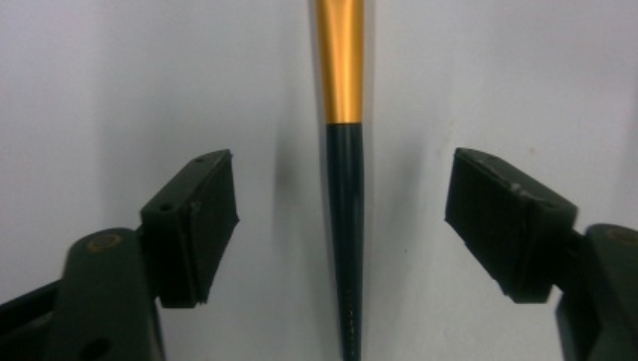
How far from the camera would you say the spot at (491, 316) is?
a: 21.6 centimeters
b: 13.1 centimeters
b
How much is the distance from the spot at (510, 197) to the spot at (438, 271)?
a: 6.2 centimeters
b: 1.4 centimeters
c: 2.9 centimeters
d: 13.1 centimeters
a
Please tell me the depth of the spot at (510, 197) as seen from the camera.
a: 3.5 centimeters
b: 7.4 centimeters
b
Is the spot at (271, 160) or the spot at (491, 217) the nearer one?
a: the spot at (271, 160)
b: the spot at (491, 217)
b
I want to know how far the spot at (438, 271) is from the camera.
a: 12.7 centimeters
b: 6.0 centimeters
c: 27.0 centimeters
a
